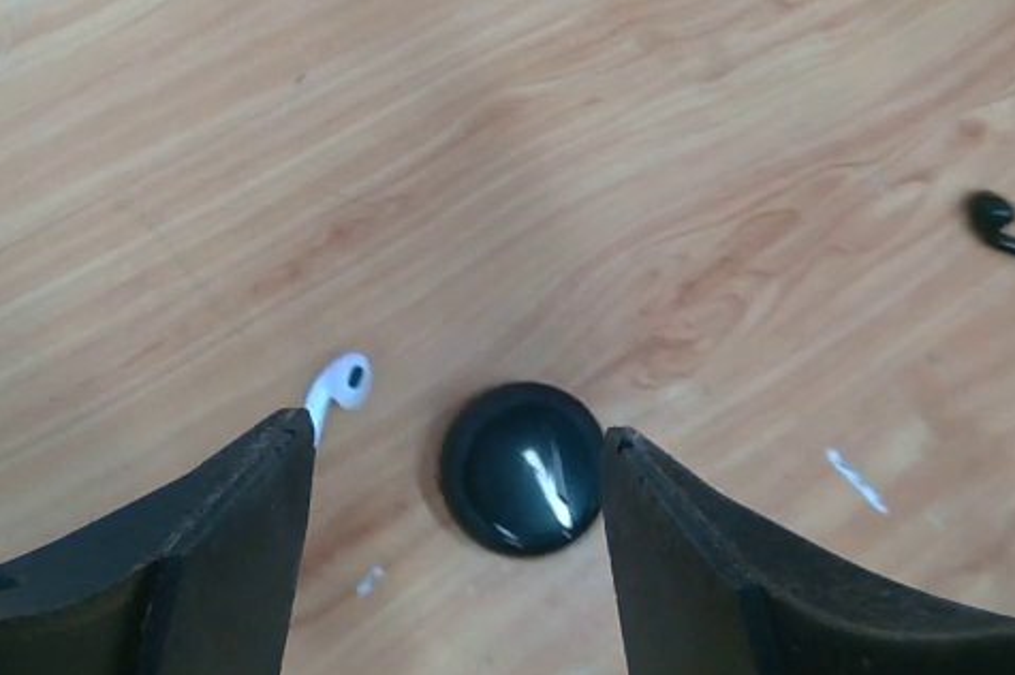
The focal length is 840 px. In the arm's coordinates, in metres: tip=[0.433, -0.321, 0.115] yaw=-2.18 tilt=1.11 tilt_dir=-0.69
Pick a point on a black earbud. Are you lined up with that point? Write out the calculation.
Black earbud: pixel (990, 212)
Spot straight below the gripper: (402, 469)
Gap right in the picture: about 0.197 m
Gap up in the picture: about 0.092 m
Picture right, in the arm's axes = (cos(yaw), sin(yaw)) = (cos(-2.18), sin(-2.18)) = (-0.572, -0.820)
Picture up, in the arm's axes = (-sin(yaw), cos(yaw)) = (0.820, -0.572)
Move = gap right * picture right + gap up * picture up = 0.197 * (-0.572, -0.820) + 0.092 * (0.820, -0.572) = (-0.037, -0.214) m
Goal = tip + move = (0.433, -0.321) + (-0.037, -0.214) = (0.396, -0.535) m
Distance to move = sqrt((-0.037)^2 + (-0.214)^2) = 0.217 m
Lined up (within 0.02 m)? 0.217 >= 0.02, so no
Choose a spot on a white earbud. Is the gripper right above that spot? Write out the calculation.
White earbud: pixel (345, 383)
Spot straight below the gripper: (402, 469)
Gap right in the picture: about -0.018 m
Gap up in the picture: about 0.023 m
Picture right, in the arm's axes = (cos(yaw), sin(yaw)) = (cos(-2.18), sin(-2.18)) = (-0.572, -0.820)
Picture up, in the arm's axes = (-sin(yaw), cos(yaw)) = (0.820, -0.572)
Move = gap right * picture right + gap up * picture up = -0.018 * (-0.572, -0.820) + 0.023 * (0.820, -0.572) = (0.029, 0.002) m
Goal = tip + move = (0.433, -0.321) + (0.029, 0.002) = (0.462, -0.319) m
Distance to move = sqrt(0.029^2 + 0.002^2) = 0.029 m
Lined up (within 0.02 m)? 0.029 >= 0.02, so no
